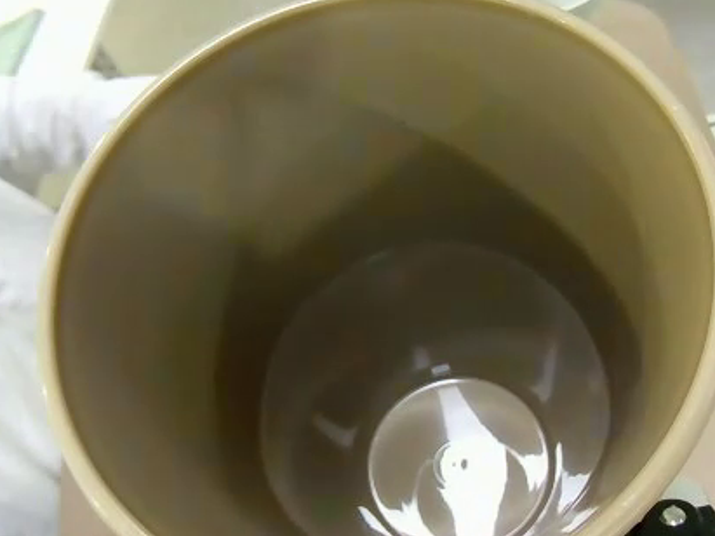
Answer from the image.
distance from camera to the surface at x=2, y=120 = 492 mm
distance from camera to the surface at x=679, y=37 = 1655 mm
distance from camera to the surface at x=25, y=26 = 848 mm
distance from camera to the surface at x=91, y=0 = 836 mm
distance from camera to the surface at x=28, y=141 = 506 mm
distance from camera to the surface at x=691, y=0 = 1705 mm
